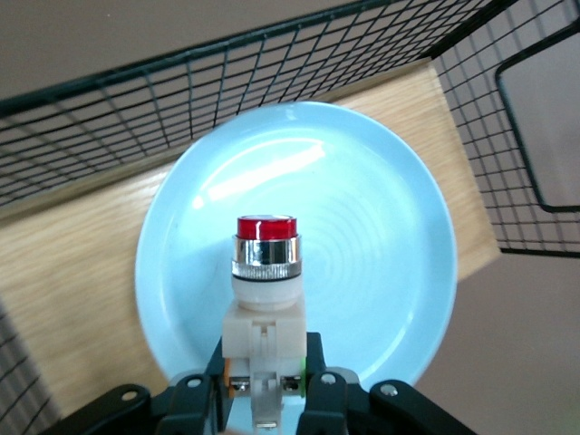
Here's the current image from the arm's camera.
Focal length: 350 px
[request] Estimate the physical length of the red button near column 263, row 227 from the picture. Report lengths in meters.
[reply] 0.021 meters
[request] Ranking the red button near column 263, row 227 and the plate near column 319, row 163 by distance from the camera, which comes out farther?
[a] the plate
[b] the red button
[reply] a
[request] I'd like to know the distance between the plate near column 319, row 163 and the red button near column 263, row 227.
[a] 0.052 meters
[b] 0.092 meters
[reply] b
